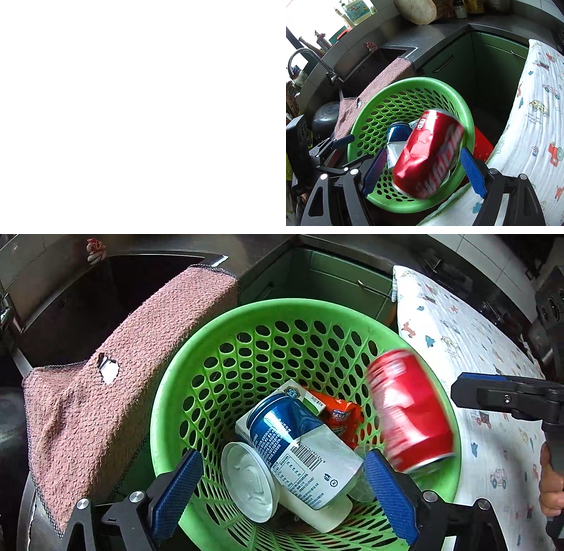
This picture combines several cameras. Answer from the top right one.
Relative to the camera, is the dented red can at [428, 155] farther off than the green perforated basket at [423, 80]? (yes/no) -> No
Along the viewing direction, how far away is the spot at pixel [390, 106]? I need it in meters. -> Its depth is about 0.304 m.
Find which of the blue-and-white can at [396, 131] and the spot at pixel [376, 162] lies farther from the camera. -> The blue-and-white can at [396, 131] is farther.
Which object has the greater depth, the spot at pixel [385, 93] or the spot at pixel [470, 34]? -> The spot at pixel [470, 34] is the farther one.
